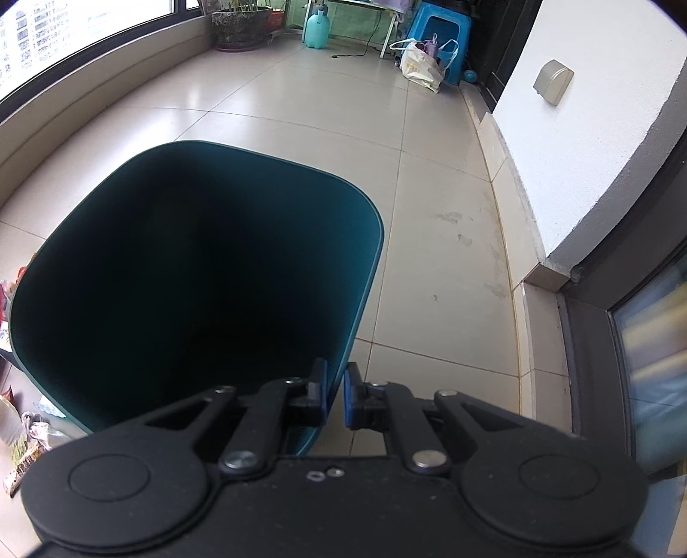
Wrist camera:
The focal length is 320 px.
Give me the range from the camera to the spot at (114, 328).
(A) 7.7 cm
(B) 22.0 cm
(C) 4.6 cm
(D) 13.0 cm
(B)
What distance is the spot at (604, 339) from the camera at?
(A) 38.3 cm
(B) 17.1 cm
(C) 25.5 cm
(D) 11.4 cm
(A)
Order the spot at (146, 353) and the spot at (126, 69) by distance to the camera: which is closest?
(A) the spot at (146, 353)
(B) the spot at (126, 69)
(A)
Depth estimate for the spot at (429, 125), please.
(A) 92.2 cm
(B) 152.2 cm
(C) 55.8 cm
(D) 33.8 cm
(A)
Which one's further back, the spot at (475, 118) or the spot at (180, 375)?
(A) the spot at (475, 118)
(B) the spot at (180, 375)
(A)
